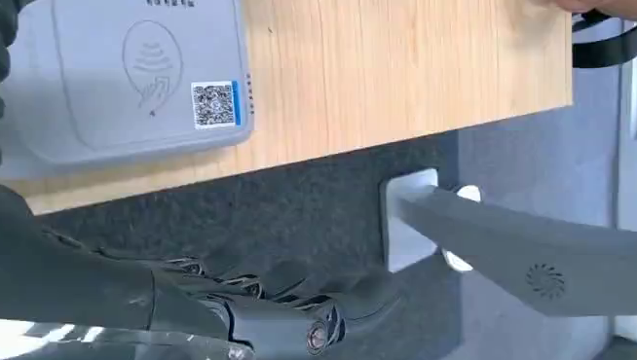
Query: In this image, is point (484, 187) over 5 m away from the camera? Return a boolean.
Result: false
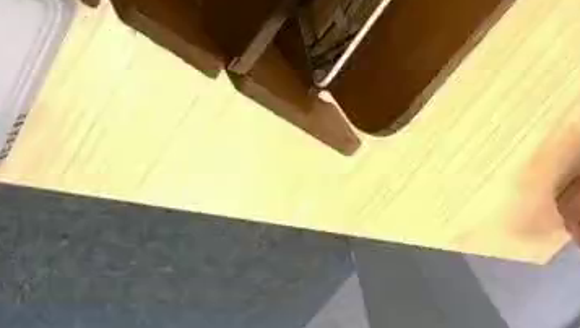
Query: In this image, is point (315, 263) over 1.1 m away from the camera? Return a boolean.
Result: true
